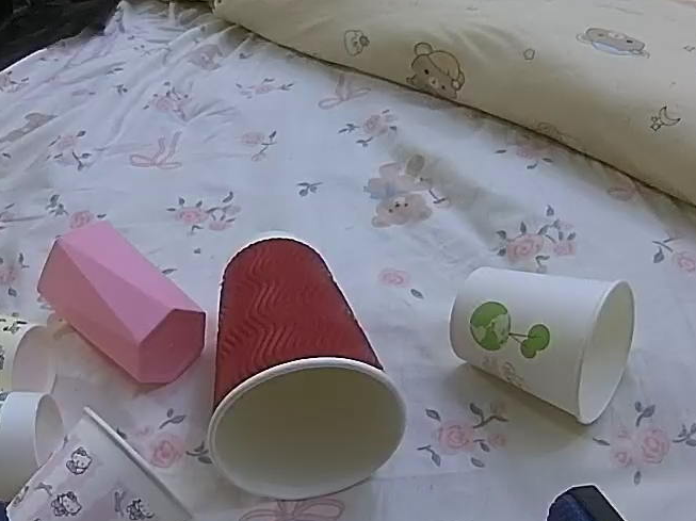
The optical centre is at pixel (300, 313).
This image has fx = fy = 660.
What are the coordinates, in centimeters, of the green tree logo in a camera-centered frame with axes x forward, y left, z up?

28.4, -12.3, -1.6

